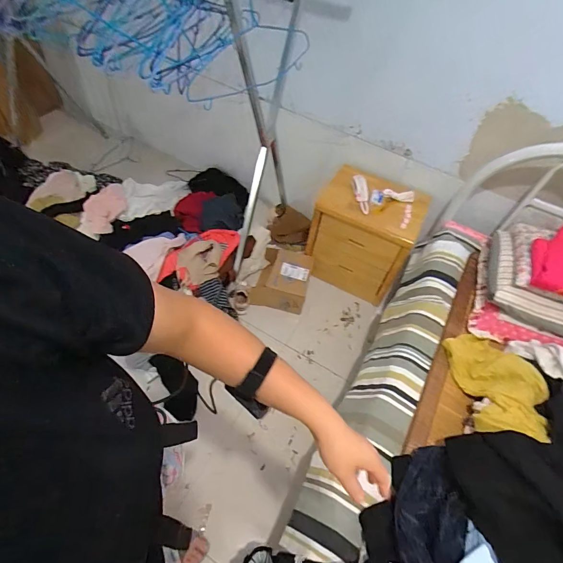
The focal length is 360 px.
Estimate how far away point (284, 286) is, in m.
1.62
